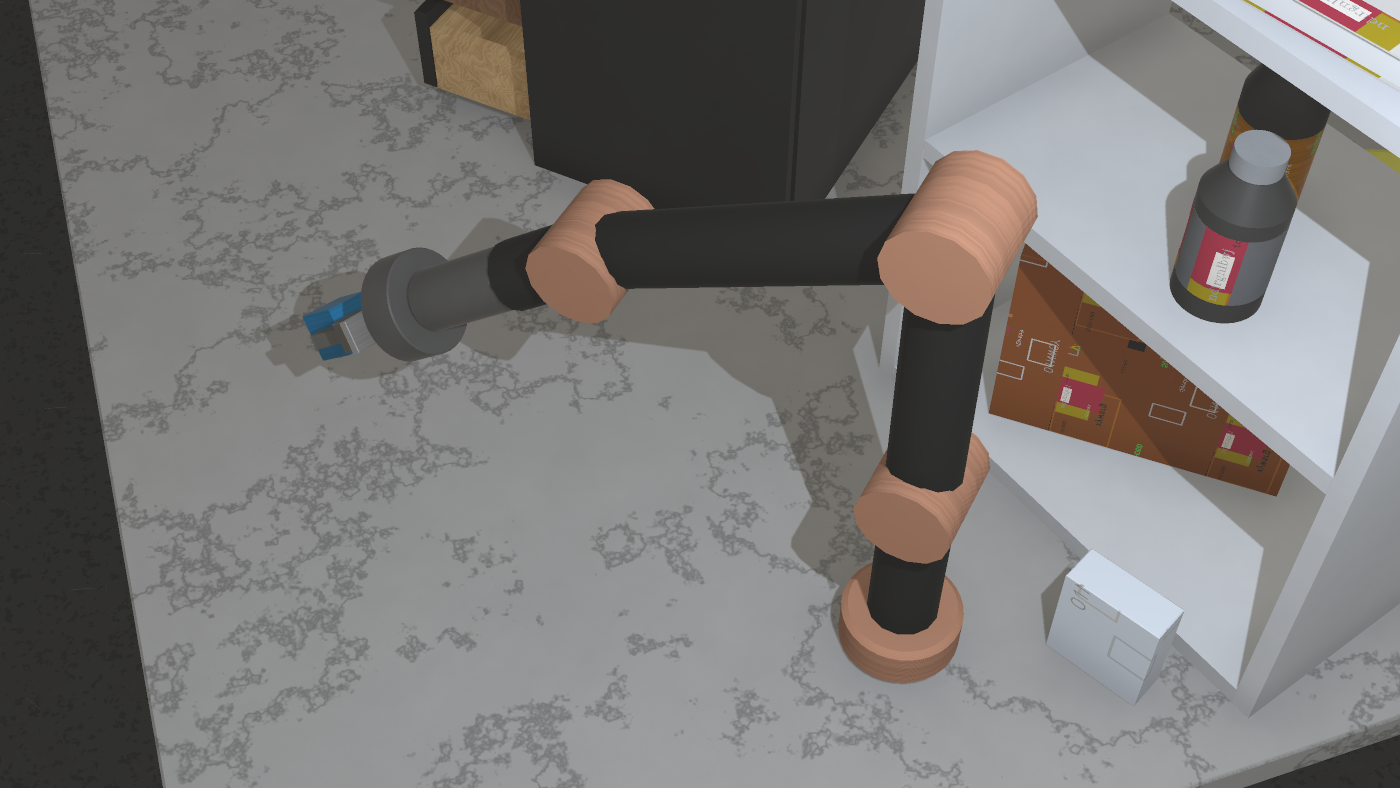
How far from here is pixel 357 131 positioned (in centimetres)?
147.6

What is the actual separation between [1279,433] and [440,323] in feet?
1.706

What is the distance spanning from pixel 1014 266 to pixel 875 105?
23.1cm

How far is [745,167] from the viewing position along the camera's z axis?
1.336 m

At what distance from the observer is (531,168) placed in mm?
1448

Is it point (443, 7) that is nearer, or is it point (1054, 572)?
point (1054, 572)

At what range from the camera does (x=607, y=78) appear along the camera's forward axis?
1338 mm

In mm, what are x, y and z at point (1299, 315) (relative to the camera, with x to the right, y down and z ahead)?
(348, -46, 1028)

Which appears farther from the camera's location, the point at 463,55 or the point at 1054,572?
the point at 463,55

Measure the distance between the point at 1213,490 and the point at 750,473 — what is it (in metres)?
0.320

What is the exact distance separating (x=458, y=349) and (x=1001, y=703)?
478 mm

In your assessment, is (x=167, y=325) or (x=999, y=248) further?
(x=167, y=325)

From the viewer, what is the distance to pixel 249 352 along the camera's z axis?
4.321 ft

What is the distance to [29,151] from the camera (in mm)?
2395

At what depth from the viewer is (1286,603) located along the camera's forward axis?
1035mm

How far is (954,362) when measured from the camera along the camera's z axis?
922 millimetres

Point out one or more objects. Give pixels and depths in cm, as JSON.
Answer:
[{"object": "bottle", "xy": [1235, 231], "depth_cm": 97.0}]

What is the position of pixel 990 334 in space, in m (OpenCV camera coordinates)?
(0.215, -0.044, 1.313)
